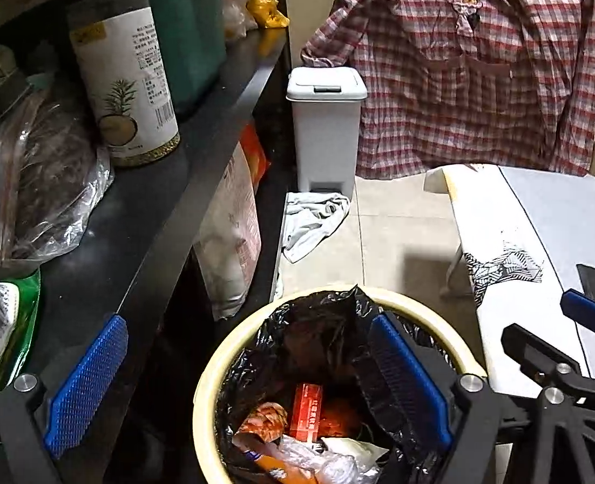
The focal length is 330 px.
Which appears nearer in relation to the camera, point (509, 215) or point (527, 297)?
point (527, 297)

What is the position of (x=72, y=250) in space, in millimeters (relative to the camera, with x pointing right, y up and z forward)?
(-130, -7, 163)

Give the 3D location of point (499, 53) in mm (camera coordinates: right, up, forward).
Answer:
(565, 482, 668)

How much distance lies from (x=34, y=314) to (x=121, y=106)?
0.491 ft

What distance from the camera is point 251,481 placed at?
10.80 inches

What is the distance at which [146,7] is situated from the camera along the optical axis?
0.169 meters

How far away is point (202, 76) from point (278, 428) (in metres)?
0.419

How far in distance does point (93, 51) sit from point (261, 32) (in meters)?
0.682

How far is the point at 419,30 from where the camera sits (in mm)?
762

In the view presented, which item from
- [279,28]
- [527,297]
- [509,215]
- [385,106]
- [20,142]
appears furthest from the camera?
[385,106]

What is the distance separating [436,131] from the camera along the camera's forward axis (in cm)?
97.6

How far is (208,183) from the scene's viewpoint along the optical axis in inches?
9.78

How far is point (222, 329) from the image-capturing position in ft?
1.780

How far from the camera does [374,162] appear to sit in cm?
101.3

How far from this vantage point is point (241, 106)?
33.8cm

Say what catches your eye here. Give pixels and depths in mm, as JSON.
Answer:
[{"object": "orange wrapper", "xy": [293, 471], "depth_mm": 336}, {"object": "canister", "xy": [126, 66], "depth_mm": 177}, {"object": "round cream bin", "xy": [209, 385], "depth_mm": 287}, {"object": "red box", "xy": [306, 412], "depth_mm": 440}]

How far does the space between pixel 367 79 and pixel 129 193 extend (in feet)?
2.843

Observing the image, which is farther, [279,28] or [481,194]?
[279,28]
